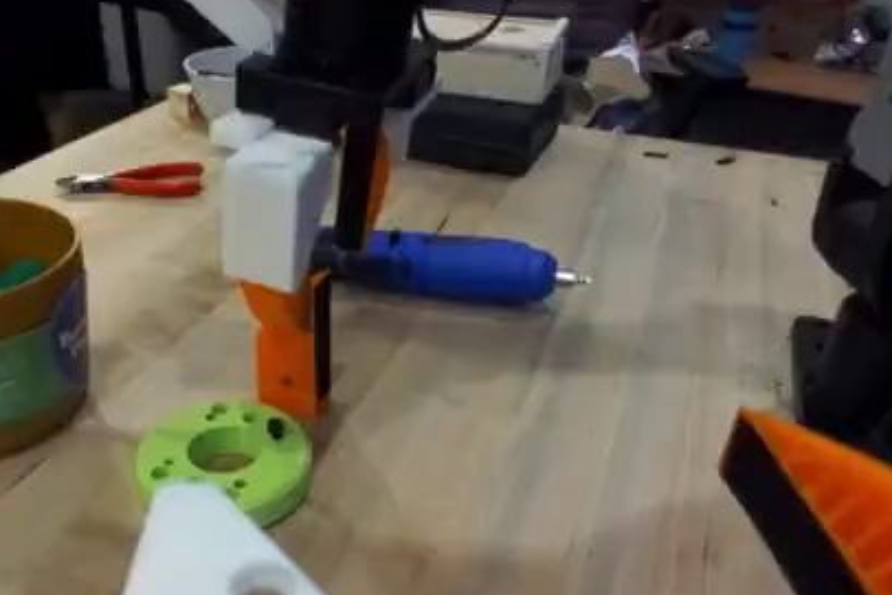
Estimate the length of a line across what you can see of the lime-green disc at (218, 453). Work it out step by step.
True size ≈ 9.1 cm
Edge pixels: (145, 435), (309, 476)
Size in the image = √((309 − 145)² + (476 − 435)²) = 169 px
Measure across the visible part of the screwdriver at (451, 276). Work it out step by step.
True size ≈ 4.5 cm
Edge pixels: (450, 299), (454, 235)
Size in the image = √((454 − 450)² + (299 − 235)²) = 64 px
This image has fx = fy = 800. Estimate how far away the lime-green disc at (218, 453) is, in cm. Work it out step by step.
Distance from the camera = focal length × true size ÷ size in the image = 800 × 9.1 ÷ 169 = 43.1 cm
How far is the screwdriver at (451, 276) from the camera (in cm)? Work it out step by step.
Distance from the camera = focal length × true size ÷ size in the image = 800 × 4.5 ÷ 64 = 56.2 cm
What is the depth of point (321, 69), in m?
0.329
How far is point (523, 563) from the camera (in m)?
0.379
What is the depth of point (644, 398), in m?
0.491
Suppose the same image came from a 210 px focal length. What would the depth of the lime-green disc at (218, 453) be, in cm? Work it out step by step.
Distance from the camera = focal length × true size ÷ size in the image = 210 × 9.1 ÷ 169 = 11.3 cm
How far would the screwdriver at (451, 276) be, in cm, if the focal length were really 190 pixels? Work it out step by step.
Distance from the camera = focal length × true size ÷ size in the image = 190 × 4.5 ÷ 64 = 13.4 cm
